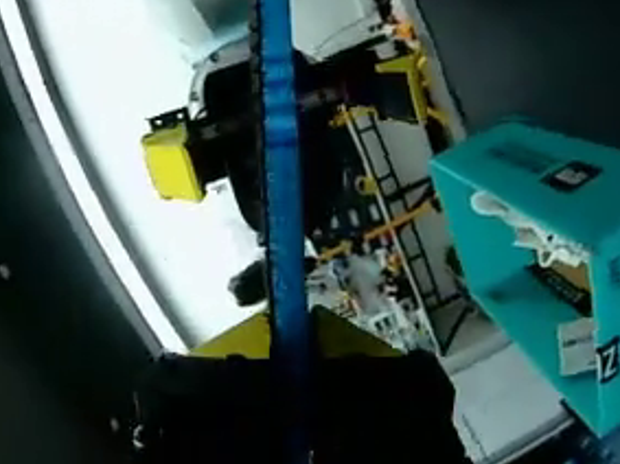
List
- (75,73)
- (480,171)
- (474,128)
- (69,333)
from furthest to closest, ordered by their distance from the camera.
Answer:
1. (69,333)
2. (75,73)
3. (474,128)
4. (480,171)

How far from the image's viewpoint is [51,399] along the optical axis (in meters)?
2.780

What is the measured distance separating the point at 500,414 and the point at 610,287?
9.485 ft

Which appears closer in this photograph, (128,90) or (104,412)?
(128,90)

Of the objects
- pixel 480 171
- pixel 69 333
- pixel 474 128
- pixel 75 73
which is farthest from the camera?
pixel 69 333

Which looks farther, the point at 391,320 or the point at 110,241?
the point at 391,320

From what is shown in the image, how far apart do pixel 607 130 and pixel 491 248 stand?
0.357 meters

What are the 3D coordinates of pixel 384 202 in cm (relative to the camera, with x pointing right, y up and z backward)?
(48.0, 18.4, -297.0)

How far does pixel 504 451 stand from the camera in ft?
8.237

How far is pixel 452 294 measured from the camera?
3858 mm

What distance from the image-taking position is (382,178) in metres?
3.390

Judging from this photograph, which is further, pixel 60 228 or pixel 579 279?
pixel 60 228

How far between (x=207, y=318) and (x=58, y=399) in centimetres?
139.5

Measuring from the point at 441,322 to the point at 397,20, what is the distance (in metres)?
2.509

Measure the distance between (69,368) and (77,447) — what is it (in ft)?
2.139

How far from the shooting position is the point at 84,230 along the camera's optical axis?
2.919m

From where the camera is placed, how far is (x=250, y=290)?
2.794 m

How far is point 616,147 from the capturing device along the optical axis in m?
0.443

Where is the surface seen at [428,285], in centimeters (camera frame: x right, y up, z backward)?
(98.1, -47.3, -379.3)

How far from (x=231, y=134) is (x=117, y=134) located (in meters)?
3.163

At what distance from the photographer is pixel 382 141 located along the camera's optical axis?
3.290 meters

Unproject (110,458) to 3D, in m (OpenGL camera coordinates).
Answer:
(-1.500, -1.861, -3.092)

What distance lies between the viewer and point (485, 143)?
64.9cm
